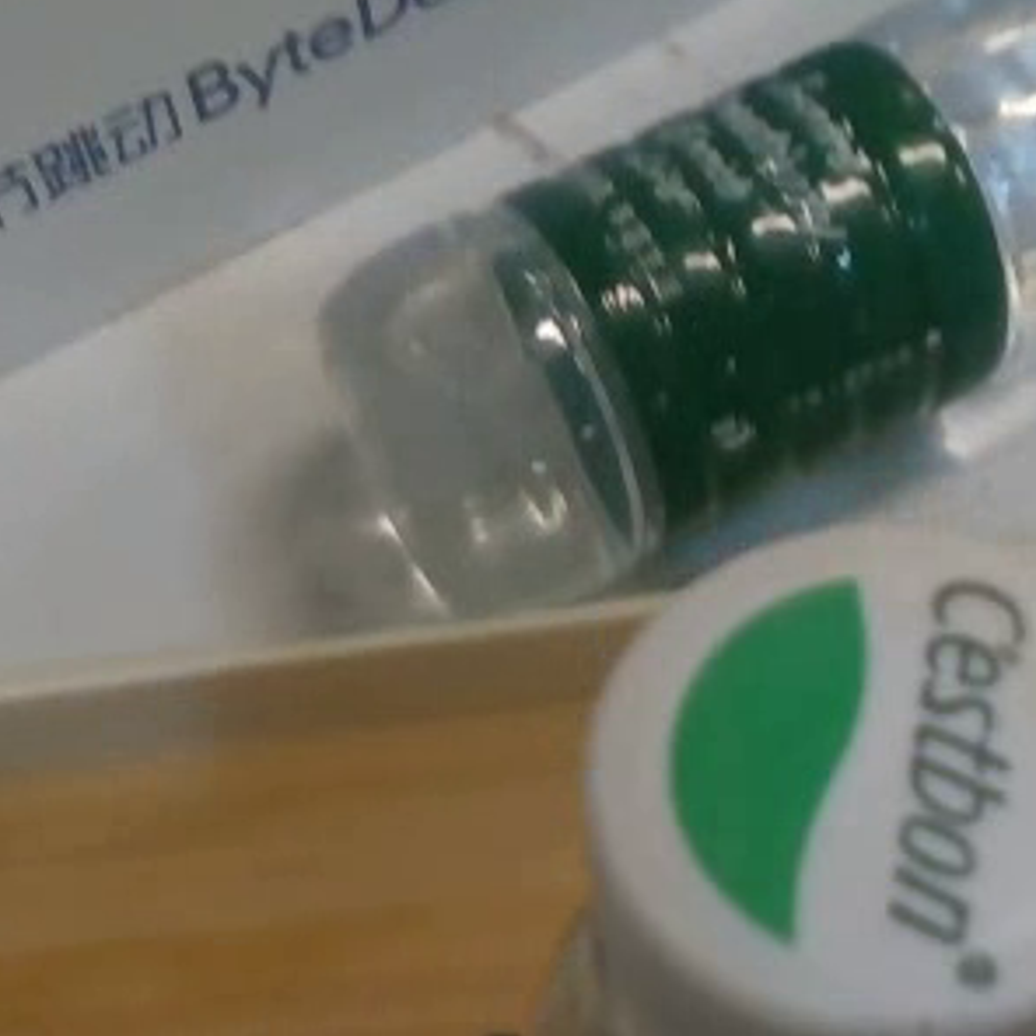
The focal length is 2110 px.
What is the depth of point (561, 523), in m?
0.324
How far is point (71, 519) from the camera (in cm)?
37.2
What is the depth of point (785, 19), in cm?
40.3
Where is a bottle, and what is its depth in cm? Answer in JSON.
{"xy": [922, 211], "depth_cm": 32.0}
